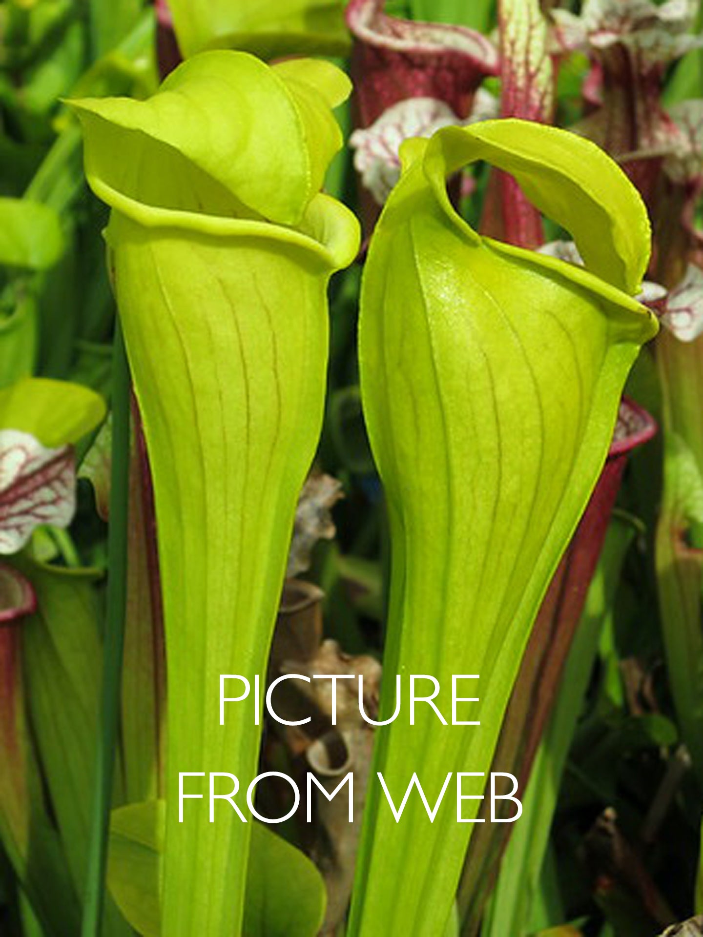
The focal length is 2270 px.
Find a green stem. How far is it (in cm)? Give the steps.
Position in the image: (110, 633)
Opposite edges: (95, 933), (119, 324)
Span in pixels = √((119 − 95)² + (933 − 324)²) = 609 px
Real span ≈ 21.0 cm
Distance from the camera = focal length × real span ÷ span in pixels = 2270 × 21.0 ÷ 609 = 78.3 cm
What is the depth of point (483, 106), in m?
1.019
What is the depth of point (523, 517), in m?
0.707
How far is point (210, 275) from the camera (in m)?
0.670
